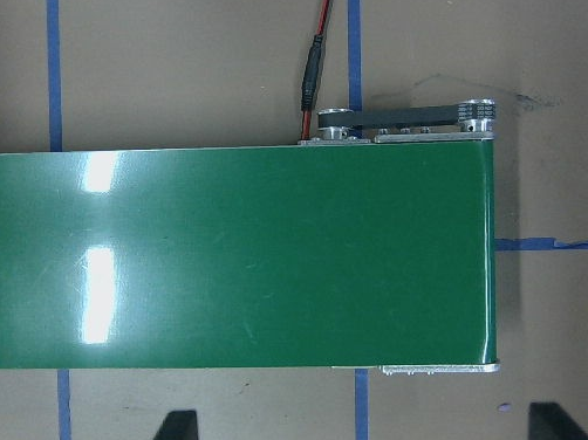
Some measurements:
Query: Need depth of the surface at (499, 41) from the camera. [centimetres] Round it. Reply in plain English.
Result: The distance from the camera to the surface at (499, 41) is 41 centimetres.
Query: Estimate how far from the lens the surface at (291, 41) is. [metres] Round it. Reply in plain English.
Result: Measured from the camera, the surface at (291, 41) is 0.42 metres away.
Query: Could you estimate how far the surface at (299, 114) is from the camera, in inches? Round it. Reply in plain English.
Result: In this image, the depth of the surface at (299, 114) is roughly 17 inches.
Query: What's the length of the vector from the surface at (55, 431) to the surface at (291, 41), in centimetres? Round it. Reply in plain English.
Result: Measured in 3D, the distance from the surface at (55, 431) to the surface at (291, 41) is 37 centimetres.
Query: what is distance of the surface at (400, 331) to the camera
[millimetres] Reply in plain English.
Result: The range from the camera to the surface at (400, 331) is 361 millimetres.
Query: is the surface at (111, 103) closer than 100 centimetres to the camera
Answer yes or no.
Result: yes
